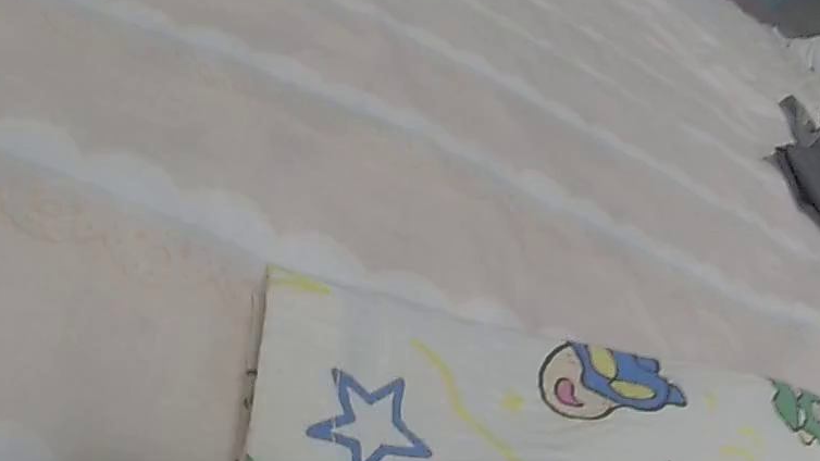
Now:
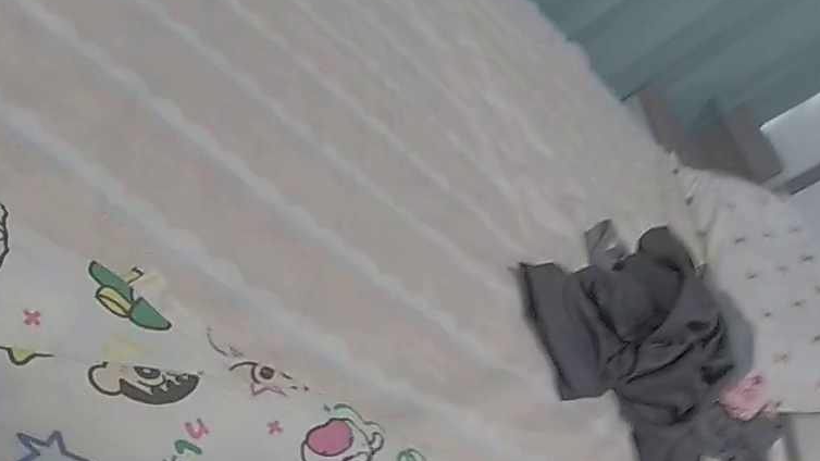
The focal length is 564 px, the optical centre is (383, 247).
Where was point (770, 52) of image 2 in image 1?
out of view
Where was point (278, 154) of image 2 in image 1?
[551, 73]
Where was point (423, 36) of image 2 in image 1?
out of view
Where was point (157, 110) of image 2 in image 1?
[421, 40]
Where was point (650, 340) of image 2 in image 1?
out of view
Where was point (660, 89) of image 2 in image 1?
out of view
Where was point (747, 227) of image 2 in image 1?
out of view
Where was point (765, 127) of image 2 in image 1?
out of view
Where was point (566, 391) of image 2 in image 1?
out of view
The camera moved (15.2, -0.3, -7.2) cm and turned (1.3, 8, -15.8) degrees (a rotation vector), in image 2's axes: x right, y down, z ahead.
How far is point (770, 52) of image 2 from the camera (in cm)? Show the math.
In image 1: out of view, so can't triangulate
Depth by eye ≈ 147.6 cm
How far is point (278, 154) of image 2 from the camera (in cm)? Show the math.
In image 1: (551, 73)
Lens distortion: too large to triangulate
Depth by eye ≈ 39.9 cm
